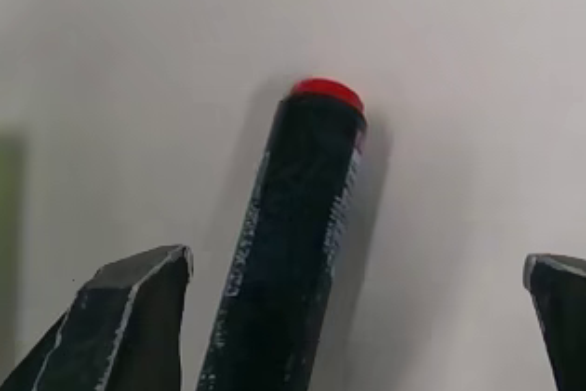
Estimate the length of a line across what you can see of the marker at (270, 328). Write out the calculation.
Actual size ≈ 1.9 cm
Edges: (217, 316), (318, 340)
Apparent size = sqrt((318 - 217)^2 + (340 - 316)^2) = 104 px
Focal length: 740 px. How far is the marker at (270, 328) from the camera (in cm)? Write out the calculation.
Depth = focal length * actual size / apparent size = 740 * 1.9 / 104 = 13.5 cm
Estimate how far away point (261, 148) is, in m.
0.164
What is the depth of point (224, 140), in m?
0.164
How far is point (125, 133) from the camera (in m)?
0.163
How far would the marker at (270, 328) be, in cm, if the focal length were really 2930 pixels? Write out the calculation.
Depth = focal length * actual size / apparent size = 2930 * 1.9 / 104 = 53.5 cm
